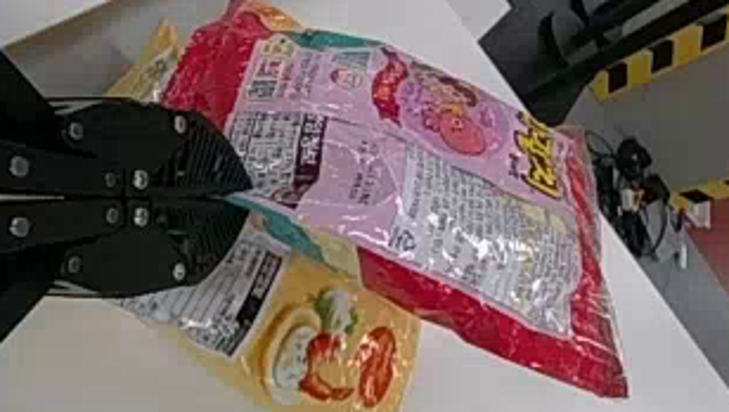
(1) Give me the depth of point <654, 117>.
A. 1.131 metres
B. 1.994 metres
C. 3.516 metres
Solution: B
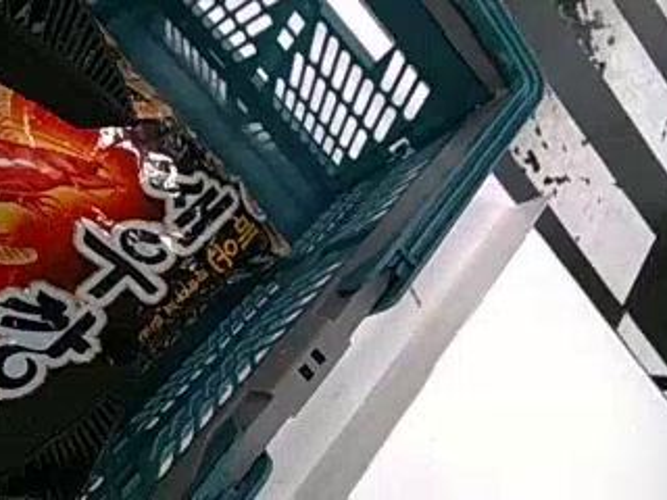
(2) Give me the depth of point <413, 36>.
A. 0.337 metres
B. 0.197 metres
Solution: B
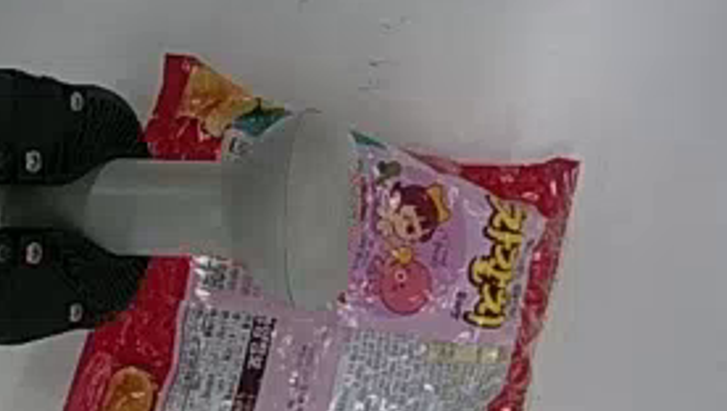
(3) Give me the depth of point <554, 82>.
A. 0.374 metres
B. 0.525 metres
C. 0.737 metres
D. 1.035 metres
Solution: A
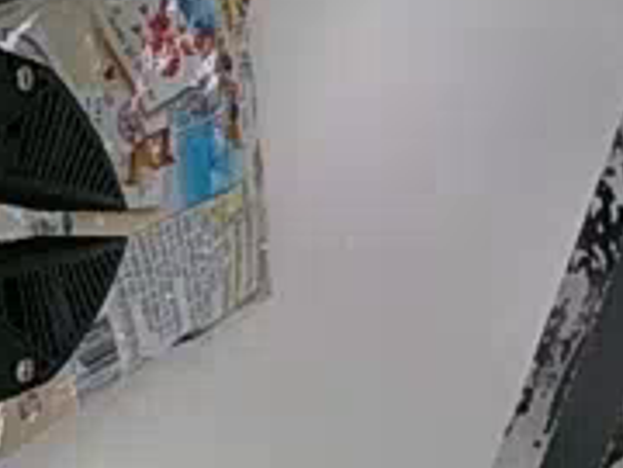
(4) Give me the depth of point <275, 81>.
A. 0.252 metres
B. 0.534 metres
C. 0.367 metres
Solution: C
